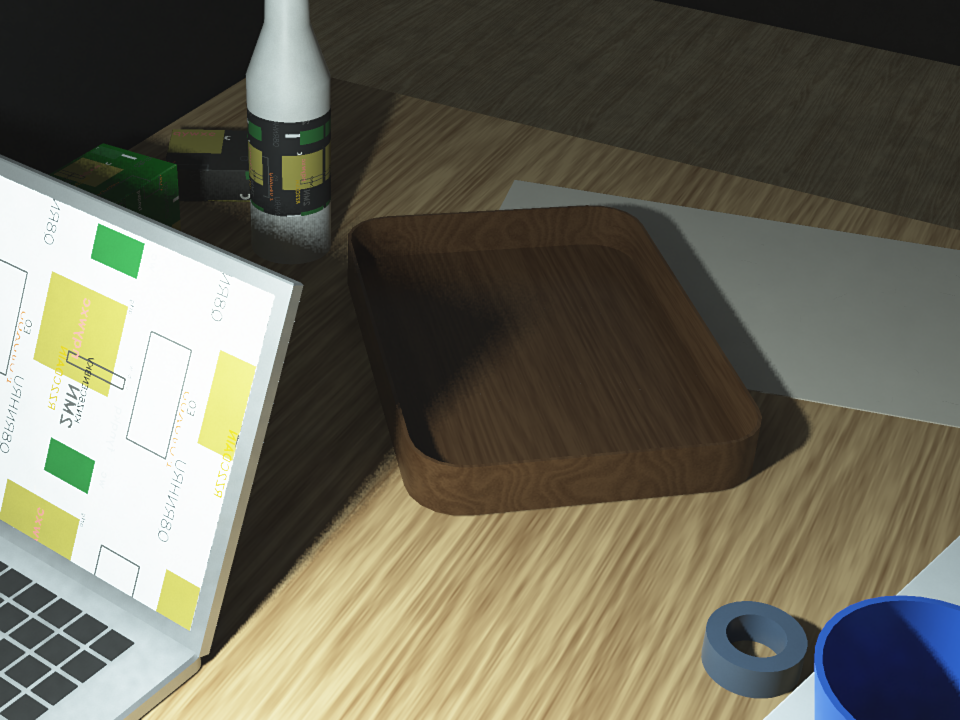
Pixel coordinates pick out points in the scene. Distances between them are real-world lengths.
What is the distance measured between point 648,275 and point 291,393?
0.293 m

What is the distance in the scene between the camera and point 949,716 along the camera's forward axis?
1.990 feet

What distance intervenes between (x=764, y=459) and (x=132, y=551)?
15.70 inches

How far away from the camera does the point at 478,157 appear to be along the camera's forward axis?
1289 mm

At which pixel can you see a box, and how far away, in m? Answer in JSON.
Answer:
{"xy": [211, 164], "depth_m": 1.188}

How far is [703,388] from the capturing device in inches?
39.50

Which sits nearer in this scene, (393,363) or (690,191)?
(393,363)

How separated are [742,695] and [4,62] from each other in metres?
0.707

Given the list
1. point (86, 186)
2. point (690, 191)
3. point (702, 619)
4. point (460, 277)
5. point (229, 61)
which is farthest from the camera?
point (229, 61)

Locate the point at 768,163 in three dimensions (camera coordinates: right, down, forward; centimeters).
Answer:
(67.3, -45.8, 349.9)

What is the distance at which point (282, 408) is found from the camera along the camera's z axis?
966 millimetres

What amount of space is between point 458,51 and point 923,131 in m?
1.209

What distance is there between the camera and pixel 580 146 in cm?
131.8

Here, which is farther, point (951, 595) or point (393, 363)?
point (393, 363)

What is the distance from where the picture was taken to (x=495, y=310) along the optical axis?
1.072 m

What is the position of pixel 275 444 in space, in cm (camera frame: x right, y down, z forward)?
(-12.7, 5.3, 93.3)

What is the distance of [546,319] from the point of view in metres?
1.066

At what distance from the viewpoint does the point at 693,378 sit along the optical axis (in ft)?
3.322
